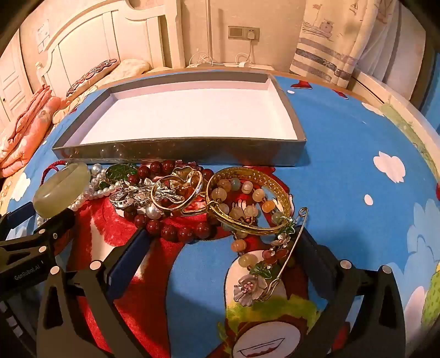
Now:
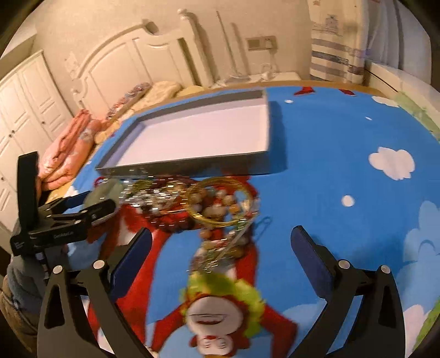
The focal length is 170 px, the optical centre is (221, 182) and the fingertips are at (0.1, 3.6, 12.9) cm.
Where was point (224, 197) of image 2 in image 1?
[253, 193]
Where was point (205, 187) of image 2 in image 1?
[228, 179]
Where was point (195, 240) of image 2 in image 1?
[223, 254]
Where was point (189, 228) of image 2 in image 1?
[209, 237]
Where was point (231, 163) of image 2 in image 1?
[249, 150]
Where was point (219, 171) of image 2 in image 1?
[233, 159]
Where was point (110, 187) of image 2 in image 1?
[70, 171]
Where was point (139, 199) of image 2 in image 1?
[122, 194]
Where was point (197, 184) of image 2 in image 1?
[214, 174]
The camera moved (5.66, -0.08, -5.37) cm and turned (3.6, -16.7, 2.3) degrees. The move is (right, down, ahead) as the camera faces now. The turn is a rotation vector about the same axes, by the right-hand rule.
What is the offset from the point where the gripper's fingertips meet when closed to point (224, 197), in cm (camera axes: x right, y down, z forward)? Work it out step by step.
Match in image 1: (253, 193)
Lens distortion: small
Without the rotation = (253, 193) rotated by (-3.6, 16.7, -2.3) degrees = (310, 203)
Disparity in x = 310 - 224 = 86 px
Pixels from centre = 310 - 221 = 89 px
Depth = (focal length * move right - pixels from centre * move ahead) / disparity = (170 * 5.66 - 89 * (-5.37)) / 86 = (962.2 - (-477.93)) / 86 = 1440.13 / 86 = 16.7 cm
Right of the camera = (x - centre x) * depth / focal length = (224 - 221) * 16.7 / 170 = 0.3 cm
Down from the camera = (y - centre y) * depth / focal length = (197 - 182) * 16.7 / 170 = 1.5 cm
From the fingertips = (right, down, depth) - fingertips = (0.3, 1.5, 16.7) - (0.1, 3.6, 12.9) = (0.2, -2.1, 3.8) cm
Would closing now pinch that exact spot? no
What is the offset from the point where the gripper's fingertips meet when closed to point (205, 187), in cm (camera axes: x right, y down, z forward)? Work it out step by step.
Match in image 1: (228, 179)
Lens distortion: small
Without the rotation = (228, 179) rotated by (-3.6, 16.7, -2.3) degrees = (280, 189)
Disparity in x = 280 - 205 = 75 px
Pixels from centre = 280 - 221 = 59 px
Depth = (focal length * move right - pixels from centre * move ahead) / disparity = (170 * 5.66 - 59 * (-5.37)) / 75 = (962.2 - (-316.83)) / 75 = 1279.03 / 75 = 17.1 cm
Right of the camera = (x - centre x) * depth / focal length = (205 - 221) * 17.1 / 170 = -1.6 cm
Down from the camera = (y - centre y) * depth / focal length = (187 - 182) * 17.1 / 170 = 0.5 cm
From the fingertips = (right, down, depth) - fingertips = (-1.6, 0.5, 17.1) - (0.1, 3.6, 12.9) = (-1.7, -3.1, 4.2) cm
Would closing now pinch that exact spot? no
